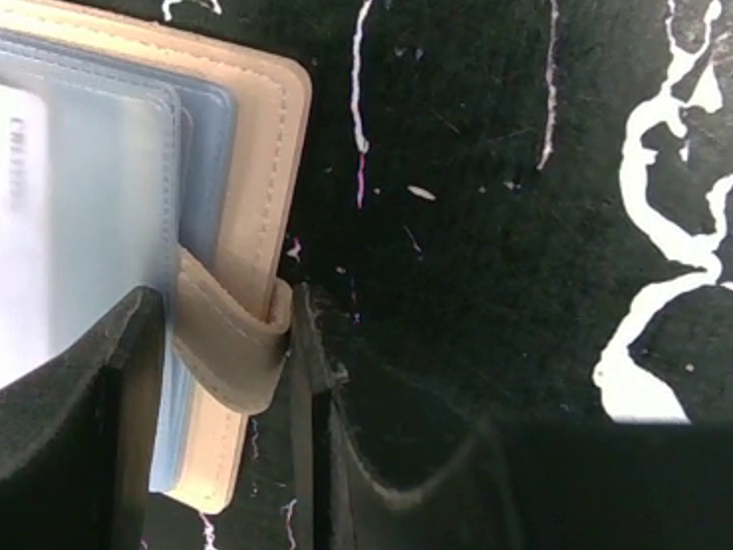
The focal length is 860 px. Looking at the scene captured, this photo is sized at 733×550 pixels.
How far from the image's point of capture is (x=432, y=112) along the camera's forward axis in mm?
132

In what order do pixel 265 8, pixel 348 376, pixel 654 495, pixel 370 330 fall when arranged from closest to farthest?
pixel 654 495, pixel 348 376, pixel 265 8, pixel 370 330

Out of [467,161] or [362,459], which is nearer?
[362,459]

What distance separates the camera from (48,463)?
7.2 centimetres

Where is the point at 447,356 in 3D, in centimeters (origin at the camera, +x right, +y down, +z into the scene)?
(1.4, 1.4, 15.7)

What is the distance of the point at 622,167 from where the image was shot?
0.131 metres

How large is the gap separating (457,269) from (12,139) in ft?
0.251

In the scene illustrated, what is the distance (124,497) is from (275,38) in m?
0.071

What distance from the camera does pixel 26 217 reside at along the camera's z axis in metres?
0.142

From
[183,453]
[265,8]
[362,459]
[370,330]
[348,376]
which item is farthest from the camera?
[183,453]

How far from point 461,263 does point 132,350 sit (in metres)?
0.060

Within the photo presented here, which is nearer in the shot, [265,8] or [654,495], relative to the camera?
[654,495]

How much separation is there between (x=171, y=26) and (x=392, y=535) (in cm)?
10.6

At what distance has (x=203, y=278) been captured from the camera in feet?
0.478

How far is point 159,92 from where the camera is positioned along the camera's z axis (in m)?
0.132

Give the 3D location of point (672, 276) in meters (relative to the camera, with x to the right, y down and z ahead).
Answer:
(0.047, 0.000, 0.140)

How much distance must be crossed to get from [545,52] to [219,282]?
0.066 metres

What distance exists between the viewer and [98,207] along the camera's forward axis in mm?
138

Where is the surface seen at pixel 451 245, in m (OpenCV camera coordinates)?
(0.014, -0.005, 0.145)

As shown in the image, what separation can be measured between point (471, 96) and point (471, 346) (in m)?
0.046

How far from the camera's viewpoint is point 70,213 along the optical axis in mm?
140

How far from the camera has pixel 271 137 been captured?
138 millimetres

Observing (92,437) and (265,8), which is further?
(265,8)
